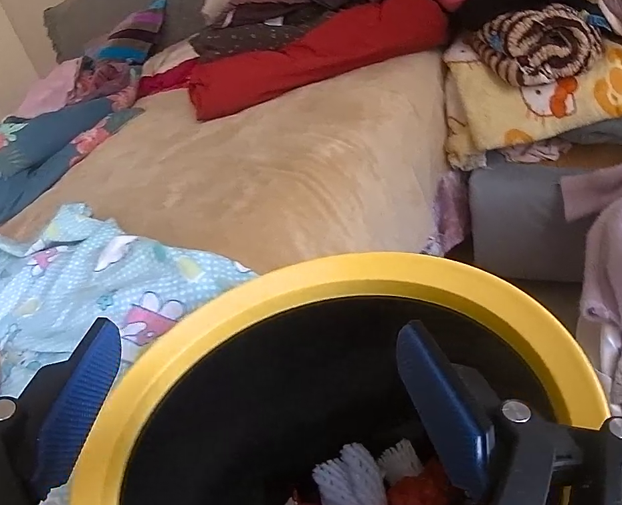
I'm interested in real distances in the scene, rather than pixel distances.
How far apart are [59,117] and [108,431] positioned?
1033mm

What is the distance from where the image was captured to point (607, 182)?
0.462 m

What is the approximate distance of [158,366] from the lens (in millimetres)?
241

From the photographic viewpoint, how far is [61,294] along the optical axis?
38.6 centimetres

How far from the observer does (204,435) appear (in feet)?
0.835

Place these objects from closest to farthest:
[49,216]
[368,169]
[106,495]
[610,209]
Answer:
1. [106,495]
2. [610,209]
3. [368,169]
4. [49,216]

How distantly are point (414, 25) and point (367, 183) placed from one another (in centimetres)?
35.4

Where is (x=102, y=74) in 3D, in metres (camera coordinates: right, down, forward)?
(-0.684, -0.590, 1.143)

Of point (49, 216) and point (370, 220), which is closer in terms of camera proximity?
point (370, 220)

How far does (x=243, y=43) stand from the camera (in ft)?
2.333

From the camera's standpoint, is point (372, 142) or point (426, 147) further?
point (426, 147)

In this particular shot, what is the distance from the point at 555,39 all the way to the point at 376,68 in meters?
0.309

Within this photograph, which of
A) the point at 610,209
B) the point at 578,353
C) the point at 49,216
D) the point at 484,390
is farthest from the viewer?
the point at 49,216

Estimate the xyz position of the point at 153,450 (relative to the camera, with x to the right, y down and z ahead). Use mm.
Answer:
(-94, 126, 221)

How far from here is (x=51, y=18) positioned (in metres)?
1.725

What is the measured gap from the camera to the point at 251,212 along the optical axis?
1.358ft

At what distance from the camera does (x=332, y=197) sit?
44.0 cm

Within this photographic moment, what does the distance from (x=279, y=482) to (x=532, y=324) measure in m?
0.255

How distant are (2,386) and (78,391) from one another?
1.087 ft

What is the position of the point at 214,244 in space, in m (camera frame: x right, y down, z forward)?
(-0.093, -0.007, 0.390)

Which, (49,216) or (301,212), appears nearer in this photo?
(301,212)

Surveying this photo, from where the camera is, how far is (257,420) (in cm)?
28.4

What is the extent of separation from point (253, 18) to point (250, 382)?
726 mm
